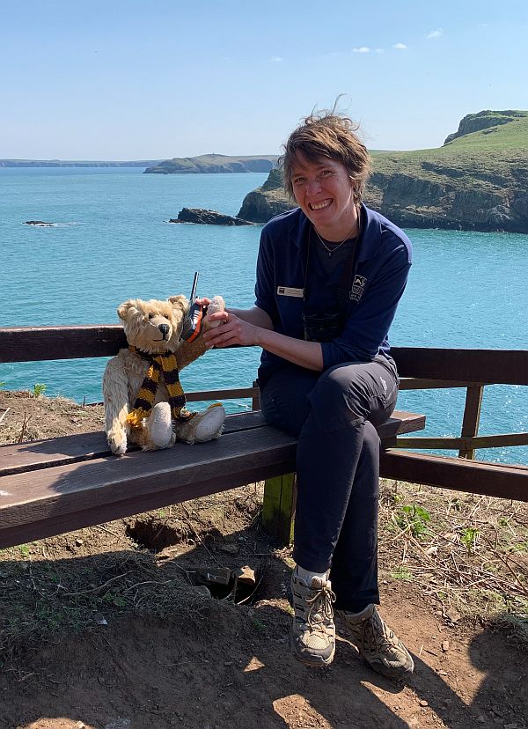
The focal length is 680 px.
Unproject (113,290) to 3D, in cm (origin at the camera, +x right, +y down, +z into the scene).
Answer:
(-733, -359, 3334)

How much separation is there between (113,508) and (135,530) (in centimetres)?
141

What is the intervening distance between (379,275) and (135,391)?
50.3 inches

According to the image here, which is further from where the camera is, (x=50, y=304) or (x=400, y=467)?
(x=50, y=304)

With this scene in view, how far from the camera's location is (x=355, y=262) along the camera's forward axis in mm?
3273

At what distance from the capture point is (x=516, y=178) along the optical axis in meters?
76.1

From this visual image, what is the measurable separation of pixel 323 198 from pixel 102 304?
2709 cm

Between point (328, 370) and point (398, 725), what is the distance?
1.49 m

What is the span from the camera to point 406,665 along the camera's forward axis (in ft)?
9.86

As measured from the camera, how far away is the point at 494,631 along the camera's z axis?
3.43m

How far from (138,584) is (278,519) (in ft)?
3.50

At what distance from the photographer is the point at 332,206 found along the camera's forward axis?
10.4ft

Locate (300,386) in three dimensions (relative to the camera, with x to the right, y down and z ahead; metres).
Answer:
(0.17, 0.11, 3.26)

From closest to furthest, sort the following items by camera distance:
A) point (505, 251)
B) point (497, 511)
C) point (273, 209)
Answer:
point (497, 511) < point (505, 251) < point (273, 209)

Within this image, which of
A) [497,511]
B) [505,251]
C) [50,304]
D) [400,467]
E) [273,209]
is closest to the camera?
[400,467]

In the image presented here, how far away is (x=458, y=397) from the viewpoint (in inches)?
710

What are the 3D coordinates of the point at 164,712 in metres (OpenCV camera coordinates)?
(-0.39, 1.37, 2.69)

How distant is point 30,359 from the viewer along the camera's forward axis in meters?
3.17

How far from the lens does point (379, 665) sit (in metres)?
3.02

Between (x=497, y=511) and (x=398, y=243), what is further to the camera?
(x=497, y=511)

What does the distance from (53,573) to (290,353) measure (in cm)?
165

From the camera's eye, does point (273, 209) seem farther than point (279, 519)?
Yes

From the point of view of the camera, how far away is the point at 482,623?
138 inches
